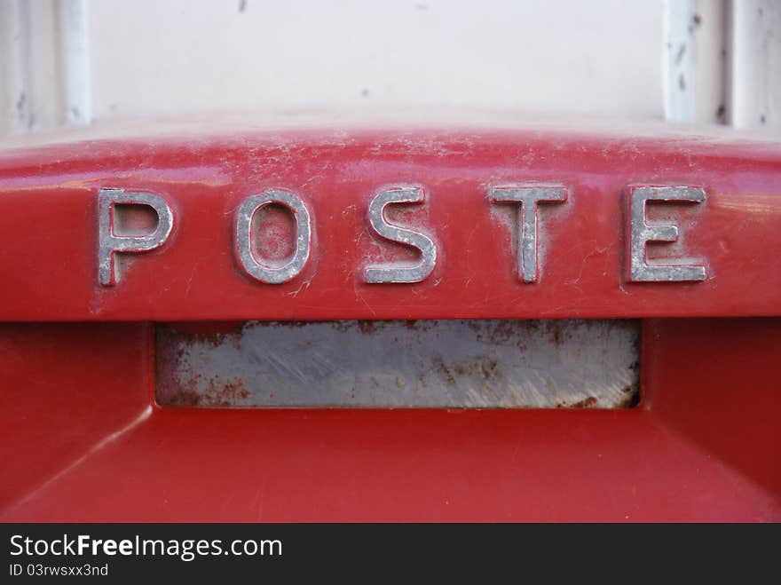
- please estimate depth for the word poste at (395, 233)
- around 510 mm
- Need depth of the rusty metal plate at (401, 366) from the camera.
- around 582 mm
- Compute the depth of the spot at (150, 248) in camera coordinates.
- around 512 mm
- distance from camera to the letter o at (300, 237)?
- around 512 mm
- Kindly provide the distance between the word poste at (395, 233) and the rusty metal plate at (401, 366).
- around 99 mm
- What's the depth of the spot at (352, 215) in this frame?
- around 512 mm
